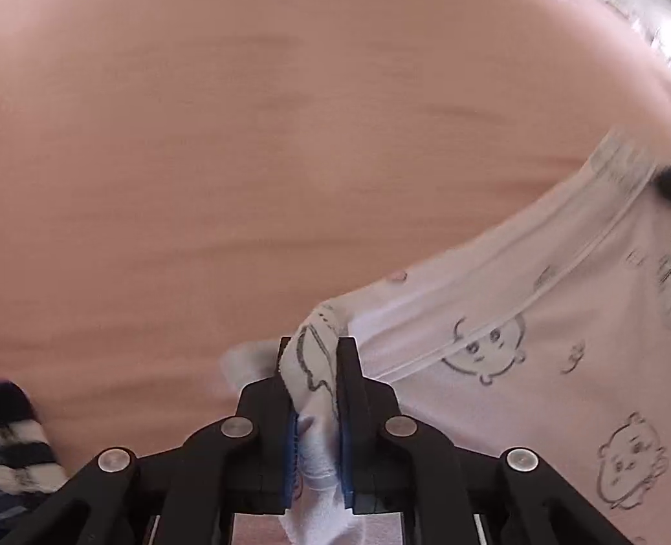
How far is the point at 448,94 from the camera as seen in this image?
17.6 centimetres

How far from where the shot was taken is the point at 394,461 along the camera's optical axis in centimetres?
7.5

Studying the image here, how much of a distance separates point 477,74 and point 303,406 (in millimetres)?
193

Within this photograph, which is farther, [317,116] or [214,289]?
[317,116]

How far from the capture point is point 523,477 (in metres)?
0.064

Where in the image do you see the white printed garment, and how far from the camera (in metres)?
(579,321), 0.128 metres

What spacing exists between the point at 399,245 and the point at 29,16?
290 mm

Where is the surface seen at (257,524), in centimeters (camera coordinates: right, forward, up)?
(-1.9, 8.7, -6.5)

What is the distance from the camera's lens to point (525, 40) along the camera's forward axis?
238 millimetres

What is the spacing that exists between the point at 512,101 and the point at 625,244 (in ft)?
0.314

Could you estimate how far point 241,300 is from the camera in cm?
11.2

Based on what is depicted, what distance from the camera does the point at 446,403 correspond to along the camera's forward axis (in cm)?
10.9

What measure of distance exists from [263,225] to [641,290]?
164 mm

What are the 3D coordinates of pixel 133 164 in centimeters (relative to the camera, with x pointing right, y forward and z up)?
(-7.3, 12.8, 3.9)

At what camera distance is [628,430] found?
0.365 feet

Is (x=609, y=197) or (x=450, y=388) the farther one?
(x=609, y=197)

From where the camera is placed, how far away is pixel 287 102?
15.4cm

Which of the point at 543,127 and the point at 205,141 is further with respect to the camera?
the point at 543,127
